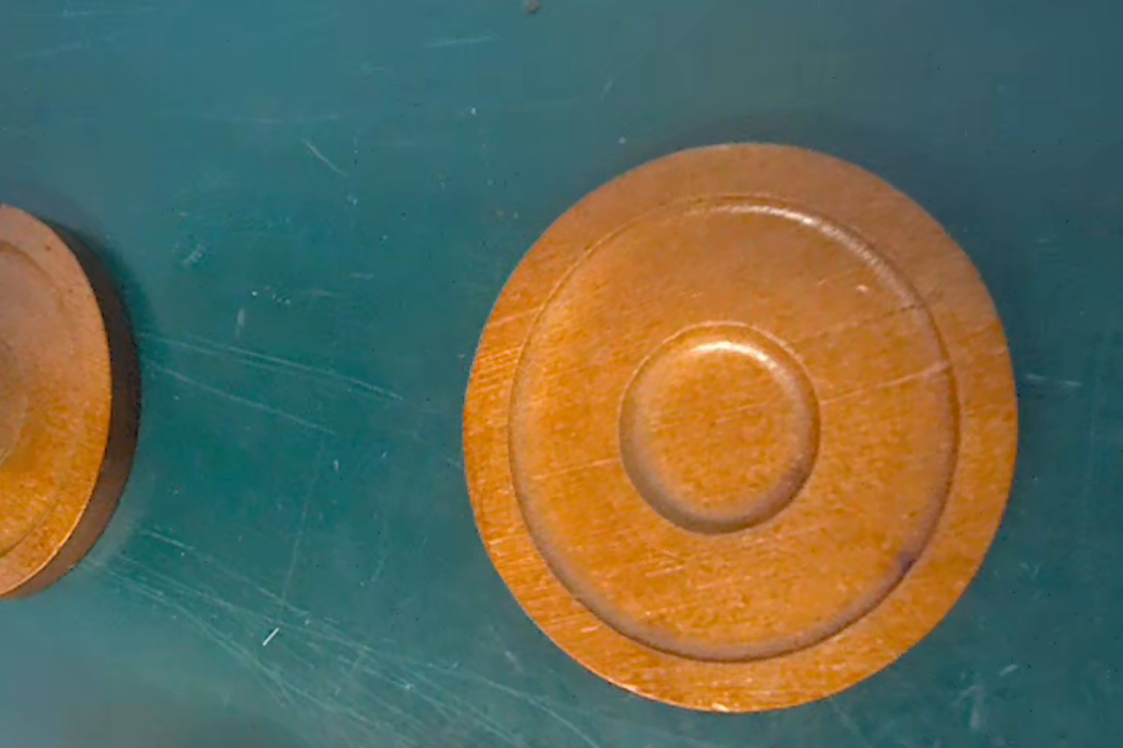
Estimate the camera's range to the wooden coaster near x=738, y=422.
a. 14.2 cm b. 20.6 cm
b
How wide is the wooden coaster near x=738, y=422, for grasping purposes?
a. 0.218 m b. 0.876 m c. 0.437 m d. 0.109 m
d
